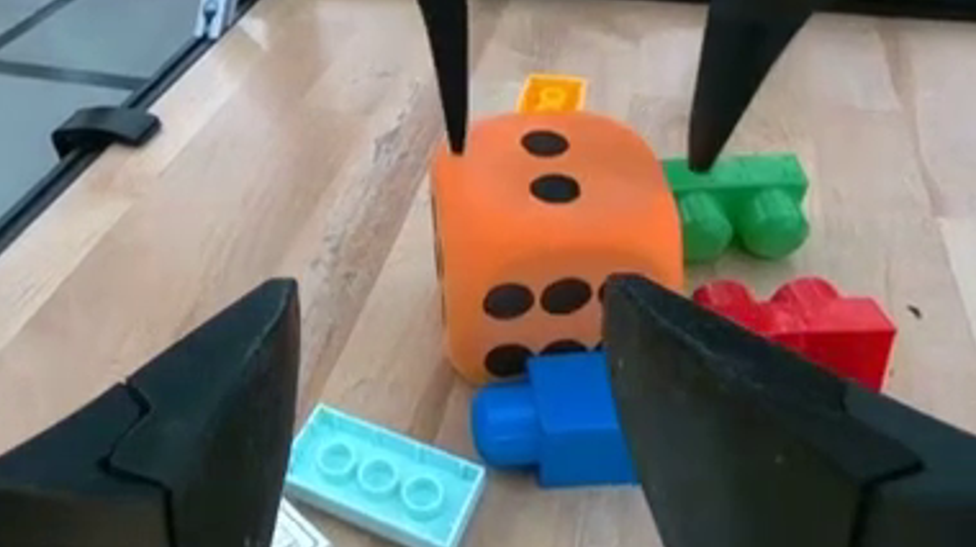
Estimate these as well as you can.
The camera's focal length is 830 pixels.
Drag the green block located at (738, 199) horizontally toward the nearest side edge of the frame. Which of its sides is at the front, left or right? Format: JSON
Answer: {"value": "right"}
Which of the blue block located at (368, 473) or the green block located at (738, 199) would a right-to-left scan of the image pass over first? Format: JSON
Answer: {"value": "the green block"}
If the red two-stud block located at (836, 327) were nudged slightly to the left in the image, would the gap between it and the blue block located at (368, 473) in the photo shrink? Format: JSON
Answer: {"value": "yes"}
